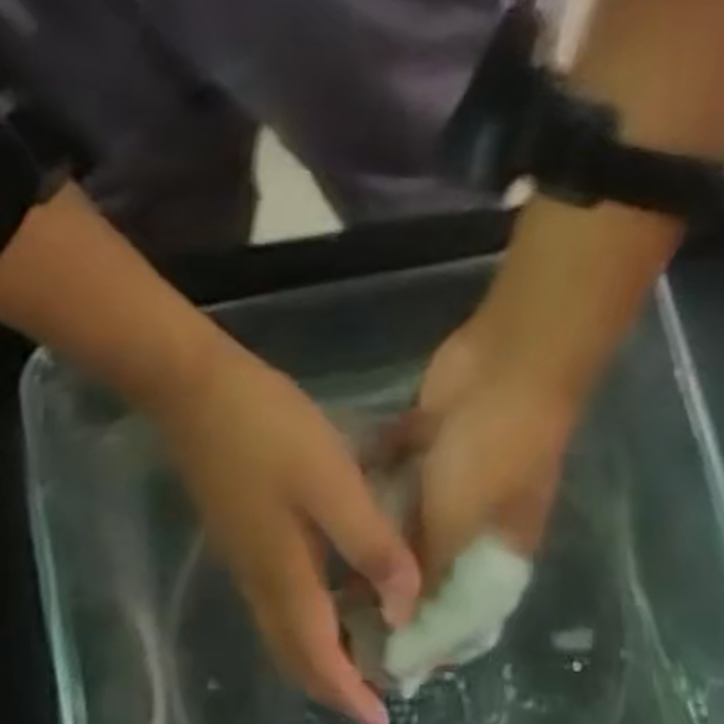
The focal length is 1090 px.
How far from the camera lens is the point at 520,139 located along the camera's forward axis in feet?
1.357

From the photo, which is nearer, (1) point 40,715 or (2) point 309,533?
(2) point 309,533

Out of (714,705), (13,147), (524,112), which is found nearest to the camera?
(13,147)

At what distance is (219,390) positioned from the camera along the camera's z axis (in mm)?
417

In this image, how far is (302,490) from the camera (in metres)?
0.421

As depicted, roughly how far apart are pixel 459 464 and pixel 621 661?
8.16 inches

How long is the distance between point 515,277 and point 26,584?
334 mm

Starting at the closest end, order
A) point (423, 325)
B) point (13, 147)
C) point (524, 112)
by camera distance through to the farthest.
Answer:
point (13, 147)
point (524, 112)
point (423, 325)

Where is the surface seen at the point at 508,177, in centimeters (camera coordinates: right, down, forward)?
(5.5, -6.9, 41.7)

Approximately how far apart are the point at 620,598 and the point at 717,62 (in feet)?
1.061

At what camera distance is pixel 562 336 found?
1.327 ft

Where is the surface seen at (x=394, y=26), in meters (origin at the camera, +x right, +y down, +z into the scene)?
(0.016, -0.162, 0.547)

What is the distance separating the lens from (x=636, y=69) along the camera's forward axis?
1.197ft

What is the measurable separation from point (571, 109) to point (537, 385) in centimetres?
10.1

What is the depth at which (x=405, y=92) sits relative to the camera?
583mm

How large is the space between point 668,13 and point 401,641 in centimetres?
26.4

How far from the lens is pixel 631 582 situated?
575 millimetres

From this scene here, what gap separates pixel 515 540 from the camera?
0.444 meters

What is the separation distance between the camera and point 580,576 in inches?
23.20

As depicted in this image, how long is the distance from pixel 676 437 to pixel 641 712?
0.146 meters

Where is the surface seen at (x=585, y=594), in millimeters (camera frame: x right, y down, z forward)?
(124, 128, 586)

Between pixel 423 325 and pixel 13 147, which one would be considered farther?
pixel 423 325

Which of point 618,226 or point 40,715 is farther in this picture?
point 40,715
